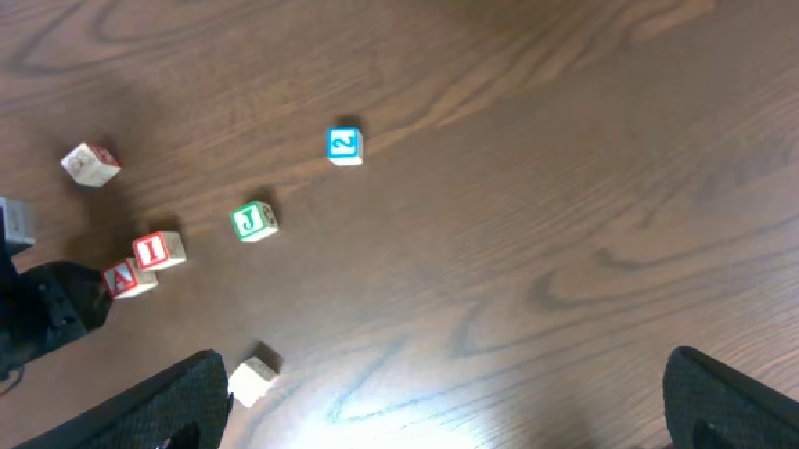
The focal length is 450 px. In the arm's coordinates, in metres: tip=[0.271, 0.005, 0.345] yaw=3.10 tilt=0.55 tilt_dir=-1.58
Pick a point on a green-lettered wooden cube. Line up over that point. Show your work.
Green-lettered wooden cube: pixel (254, 219)
Spot straight below the gripper: (448, 295)
Error right in the picture ≈ -0.186 m
Error up in the picture ≈ 0.071 m
Picture right, in the arm's axes = (cos(yaw), sin(yaw)) = (cos(3.10), sin(3.10)) = (-0.999, 0.042)
Picture up, in the arm's axes = (-sin(yaw), cos(yaw)) = (-0.042, -0.999)
Move = error right × picture right + error up × picture up = -0.186 × (-0.999, 0.042) + 0.071 × (-0.042, -0.999) = (0.183, -0.079) m
Goal = tip + move = (0.271, 0.005) + (0.183, -0.079) = (0.454, -0.074) m
Distance to move = √(0.183² + (-0.079)²) = 0.199 m
Lined up already (within 0.02 m)? 0.199 ≥ 0.02, so no
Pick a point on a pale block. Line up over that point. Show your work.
Pale block: pixel (130, 282)
Spot straight below the gripper: (448, 295)
Error right in the picture ≈ -0.303 m
Error up in the picture ≈ 0.011 m
Picture right, in the arm's axes = (cos(yaw), sin(yaw)) = (cos(3.10), sin(3.10)) = (-0.999, 0.042)
Picture up, in the arm's axes = (-sin(yaw), cos(yaw)) = (-0.042, -0.999)
Move = error right × picture right + error up × picture up = -0.303 × (-0.999, 0.042) + 0.011 × (-0.042, -0.999) = (0.302, -0.024) m
Goal = tip + move = (0.271, 0.005) + (0.302, -0.024) = (0.573, -0.019) m
Distance to move = √(0.302² + (-0.024)²) = 0.303 m
Lined up already (within 0.02 m)? 0.303 ≥ 0.02, so no
